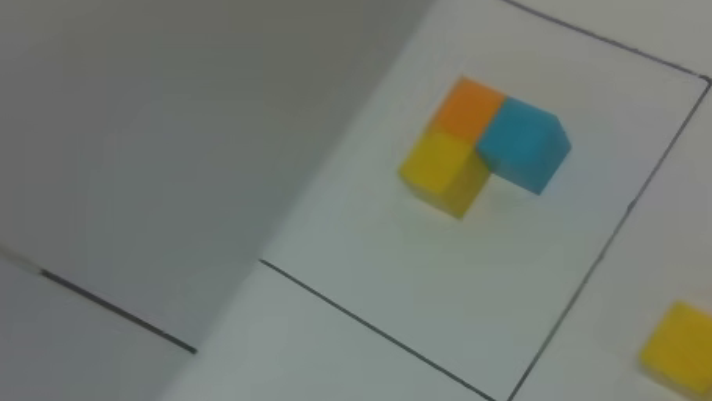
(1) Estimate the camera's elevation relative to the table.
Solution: The camera is at 568 mm.
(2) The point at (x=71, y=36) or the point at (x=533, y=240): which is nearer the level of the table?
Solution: It's the point at (x=533, y=240).
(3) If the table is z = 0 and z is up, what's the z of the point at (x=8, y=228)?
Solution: It's 192 mm up.
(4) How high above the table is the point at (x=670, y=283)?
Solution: Its height is 0 mm.
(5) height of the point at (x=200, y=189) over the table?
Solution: It's 87 mm up.
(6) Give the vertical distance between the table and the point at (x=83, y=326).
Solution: Its height is 109 mm.
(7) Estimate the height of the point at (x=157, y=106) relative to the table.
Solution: Its height is 153 mm.
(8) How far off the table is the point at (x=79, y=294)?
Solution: Its height is 124 mm.
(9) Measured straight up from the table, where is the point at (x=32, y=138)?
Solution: Its height is 212 mm.
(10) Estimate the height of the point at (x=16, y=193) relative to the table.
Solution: It's 200 mm up.
